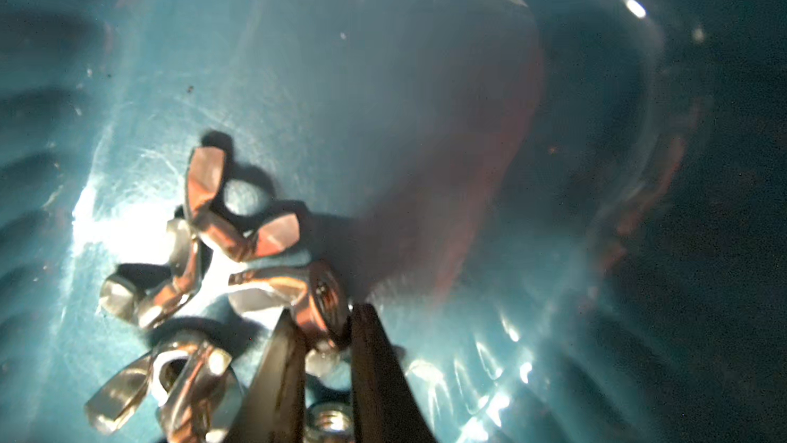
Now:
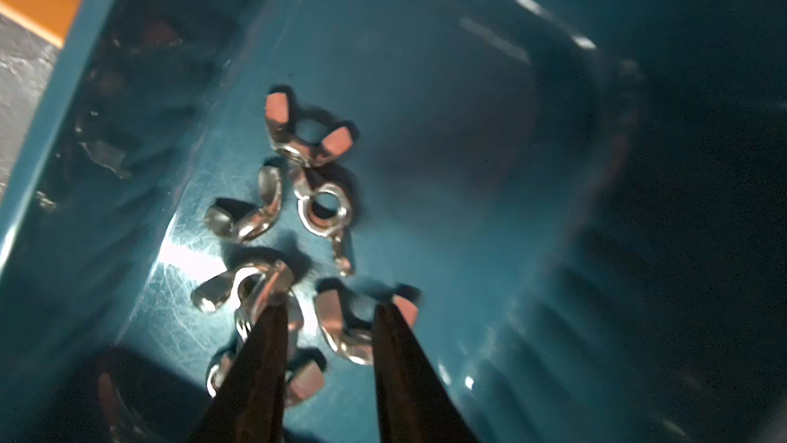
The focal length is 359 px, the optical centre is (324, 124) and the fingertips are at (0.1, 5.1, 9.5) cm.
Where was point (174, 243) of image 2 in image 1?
[70, 325]
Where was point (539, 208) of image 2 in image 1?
[559, 234]
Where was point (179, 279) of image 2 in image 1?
[87, 368]
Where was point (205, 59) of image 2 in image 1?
[39, 86]
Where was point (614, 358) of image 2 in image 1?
out of view
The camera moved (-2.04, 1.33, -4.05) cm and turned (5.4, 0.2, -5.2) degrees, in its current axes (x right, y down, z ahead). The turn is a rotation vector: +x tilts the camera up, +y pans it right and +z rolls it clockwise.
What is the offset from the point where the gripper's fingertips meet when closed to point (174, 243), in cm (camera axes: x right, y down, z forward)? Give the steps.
Match in image 1: (70, 325)
Lens distortion: small
Without the rotation = (70, 325) rotated by (-5.4, -0.2, 5.2) degrees = (34, 347)
Disparity in x = 34 - 174 = -140 px
Pixels from centre = 34 - 324 = -290 px
Depth = (focal length * move right - pixels from centre * move ahead) / disparity = (359 * (-2.04) - (-290) * (-4.05)) / (-140) = (-732.36 - 1174.5) / (-140) = -1906.86 / (-140) = 13.6 cm
Right of the camera ~ -5.7 cm
Down from the camera ~ 4.2 cm
Offset = (right, down, depth) - fingertips = (-5.7, 4.2, 13.6) - (0.1, 5.1, 9.5) = (-5.8, -0.9, 4.1) cm
Between the fingers? no
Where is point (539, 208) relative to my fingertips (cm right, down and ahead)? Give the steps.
Match in image 1: (559, 234)
Lens distortion: small
Without the rotation = (559, 234) rotated by (-5.4, -0.2, 5.2) degrees = (553, 294)
Disparity in y = 294 - 208 = 86 px
Pixels from centre = 294 - 124 = 170 px
Depth = (focal length * move down - pixels from centre * move ahead) / disparity = (359 * 1.33 - 170 * (-4.05)) / 86 = (477.47 - (-688.5)) / 86 = 1165.97 / 86 = 13.6 cm
Right of the camera ~ 8.2 cm
Down from the camera ~ 3.0 cm
Offset = (right, down, depth) - fingertips = (8.2, 3.0, 13.6) - (0.1, 5.1, 9.5) = (8.1, -2.1, 4.1) cm
Between the fingers? no
